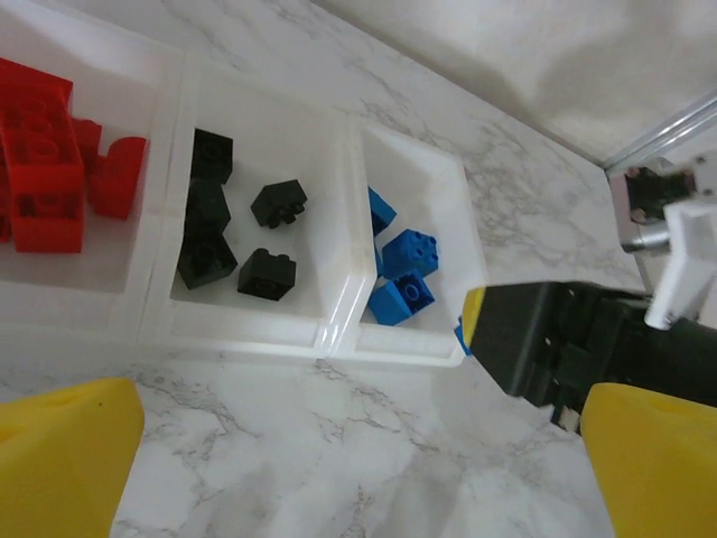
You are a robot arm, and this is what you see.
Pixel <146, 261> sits 0.222 m from the camera.
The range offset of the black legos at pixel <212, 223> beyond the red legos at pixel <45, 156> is 0.072 m.
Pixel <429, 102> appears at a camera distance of 0.569 m.
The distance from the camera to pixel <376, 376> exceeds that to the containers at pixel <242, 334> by 0.086 m.
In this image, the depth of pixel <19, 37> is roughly 0.250 m.
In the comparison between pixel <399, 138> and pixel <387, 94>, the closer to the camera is pixel <399, 138>.
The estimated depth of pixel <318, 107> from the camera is 0.329 m.
